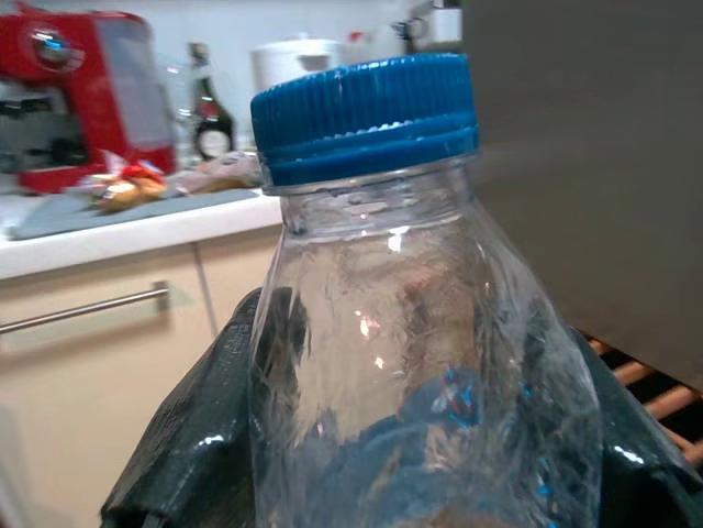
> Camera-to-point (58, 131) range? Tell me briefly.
Looking through the camera, point (58, 131) is about 82.9 centimetres away.
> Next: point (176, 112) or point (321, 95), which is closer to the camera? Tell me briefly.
Measured from the camera, the closer of point (176, 112) and point (321, 95) is point (321, 95).
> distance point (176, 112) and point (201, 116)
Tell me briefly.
The estimated distance from point (201, 116) to point (176, 112) is 5.9 centimetres.
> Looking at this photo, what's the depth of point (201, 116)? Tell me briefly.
The estimated depth of point (201, 116) from the camera is 91.8 centimetres.
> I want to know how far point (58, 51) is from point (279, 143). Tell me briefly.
Going straight from point (58, 51) to point (279, 143) covers 89.8 centimetres.
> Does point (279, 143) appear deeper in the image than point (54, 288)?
nope
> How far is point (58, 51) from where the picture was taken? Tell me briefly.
The range from the camera to point (58, 51) is 74.4 centimetres.
